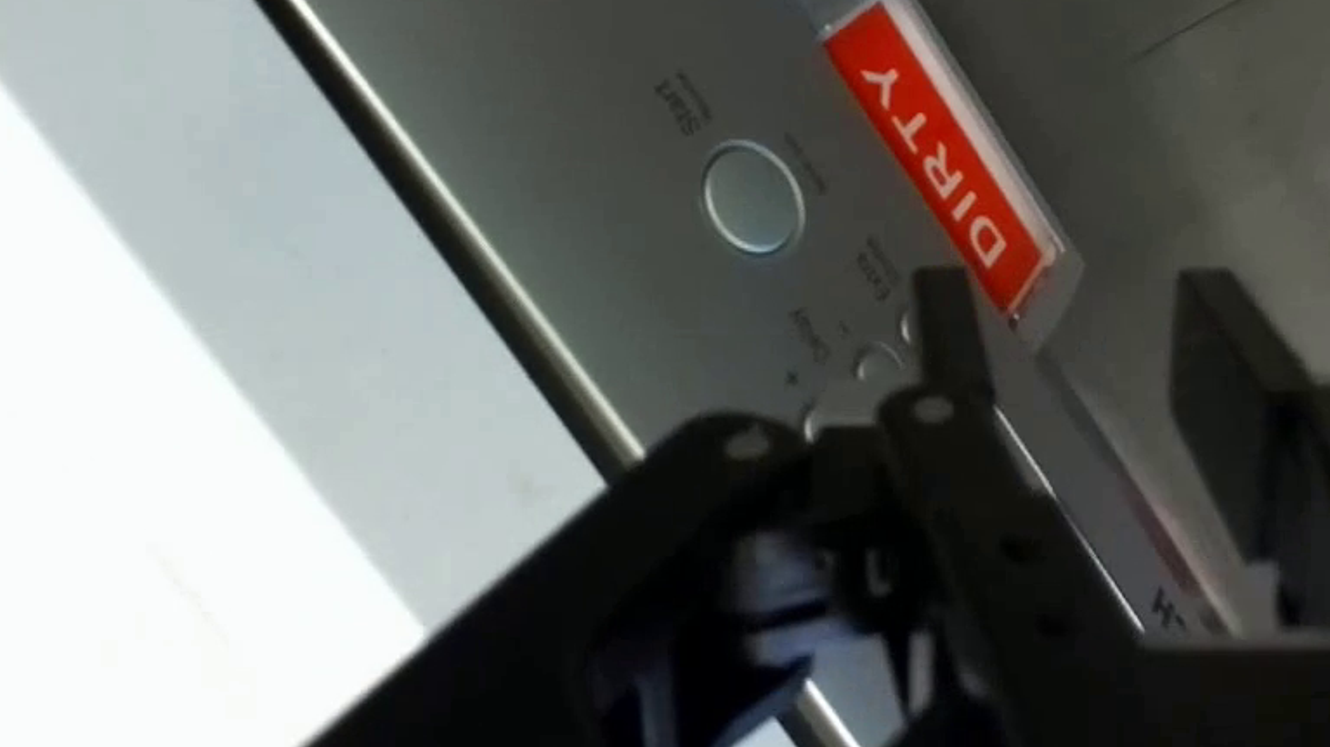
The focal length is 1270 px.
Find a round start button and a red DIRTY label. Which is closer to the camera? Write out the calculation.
Round start button: pixel (751, 198), depth: about 23.4 cm
Red DIRTY label: pixel (938, 156), depth: about 29.4 cm
Depths: 23.4 < 29.4
Closer: round start button
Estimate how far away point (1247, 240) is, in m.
0.972
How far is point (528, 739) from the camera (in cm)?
8.5
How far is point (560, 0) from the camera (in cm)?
22.2
